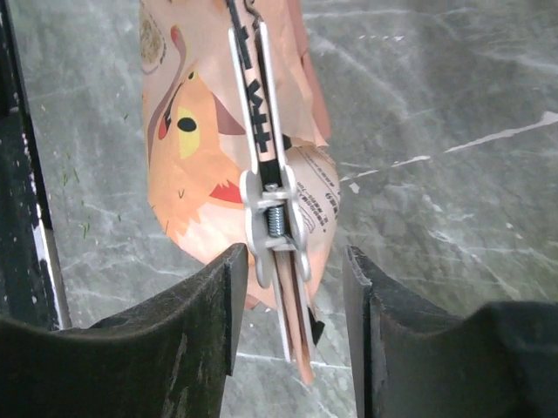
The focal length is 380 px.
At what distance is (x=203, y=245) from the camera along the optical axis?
203 millimetres

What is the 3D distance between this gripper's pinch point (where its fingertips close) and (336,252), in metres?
0.152

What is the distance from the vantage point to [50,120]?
34.5 centimetres

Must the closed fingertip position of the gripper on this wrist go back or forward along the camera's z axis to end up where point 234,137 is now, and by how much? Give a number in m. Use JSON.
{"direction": "forward", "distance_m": 0.037}

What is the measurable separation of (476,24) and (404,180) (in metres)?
0.141

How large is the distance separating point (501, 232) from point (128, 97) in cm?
32.6

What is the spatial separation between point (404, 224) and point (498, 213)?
7.2cm

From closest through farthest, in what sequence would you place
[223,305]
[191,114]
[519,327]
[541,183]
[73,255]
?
[519,327], [223,305], [191,114], [541,183], [73,255]

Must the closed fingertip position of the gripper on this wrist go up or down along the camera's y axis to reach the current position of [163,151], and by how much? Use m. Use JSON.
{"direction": "up", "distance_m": 0.049}

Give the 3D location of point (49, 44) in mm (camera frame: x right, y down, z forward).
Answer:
(-204, -147, 352)

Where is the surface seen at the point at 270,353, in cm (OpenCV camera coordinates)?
(-0.6, 11.3, 29.8)

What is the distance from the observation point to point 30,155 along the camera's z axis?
345 millimetres

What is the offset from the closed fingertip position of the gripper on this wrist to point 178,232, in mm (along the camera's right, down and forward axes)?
(-60, -6, 59)

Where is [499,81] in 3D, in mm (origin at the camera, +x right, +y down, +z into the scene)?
(175, -102, 286)

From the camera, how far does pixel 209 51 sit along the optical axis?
0.620ft

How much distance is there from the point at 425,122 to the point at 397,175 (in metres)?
0.048

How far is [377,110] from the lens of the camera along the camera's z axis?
0.299m

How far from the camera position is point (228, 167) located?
189mm

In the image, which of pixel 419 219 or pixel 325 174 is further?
pixel 419 219

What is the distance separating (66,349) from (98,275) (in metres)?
0.309

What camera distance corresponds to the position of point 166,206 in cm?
21.1

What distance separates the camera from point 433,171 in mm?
289

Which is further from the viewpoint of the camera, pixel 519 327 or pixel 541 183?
pixel 541 183

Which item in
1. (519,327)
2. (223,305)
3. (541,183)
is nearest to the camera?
(519,327)

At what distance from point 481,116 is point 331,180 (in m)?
0.160

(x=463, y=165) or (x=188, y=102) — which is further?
(x=463, y=165)

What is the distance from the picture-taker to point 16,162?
345 mm
